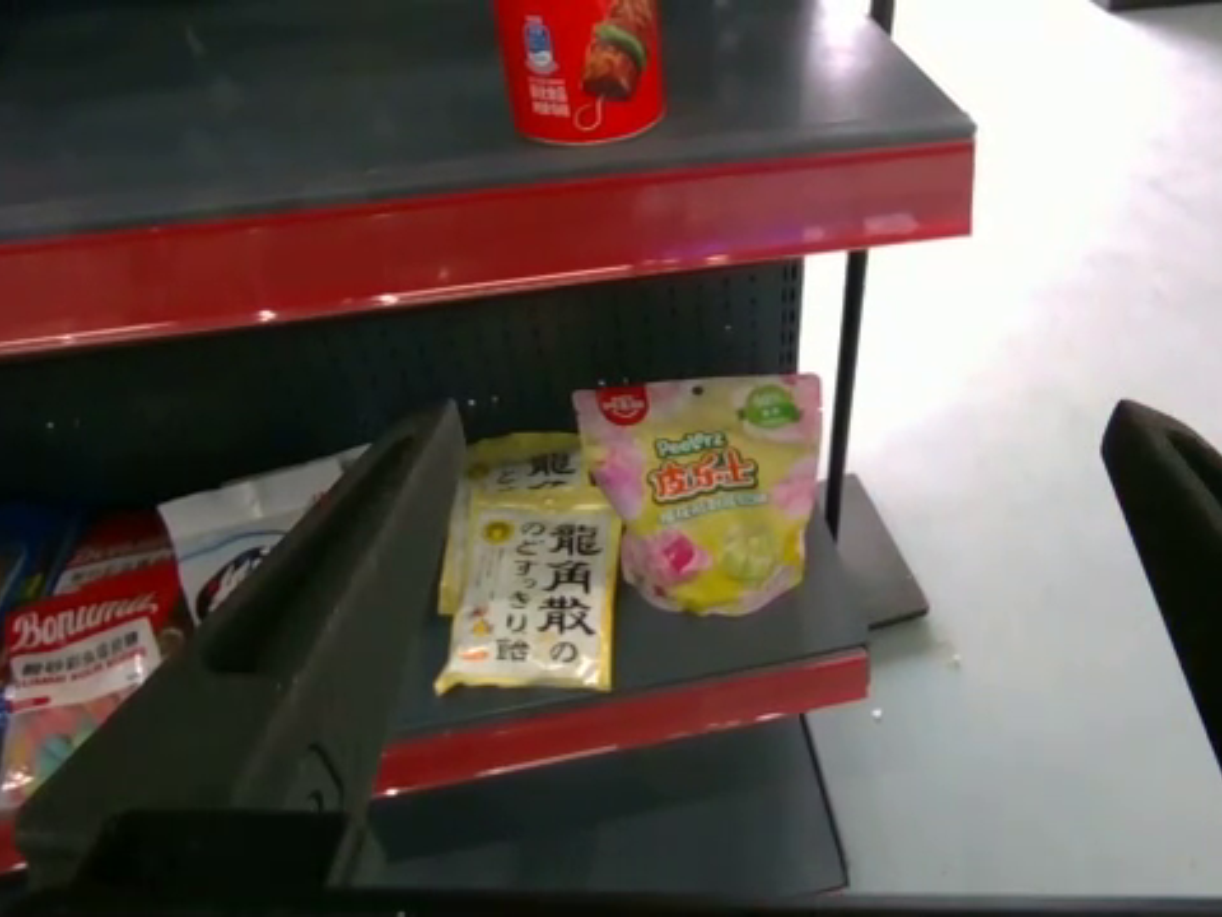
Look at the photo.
In reality, the pink-green bag seen at <706, 497> is 5.9 inches wide.
Of the two, the yellow bag seen at <530, 594> and the red can, the one nearest the camera is the red can.
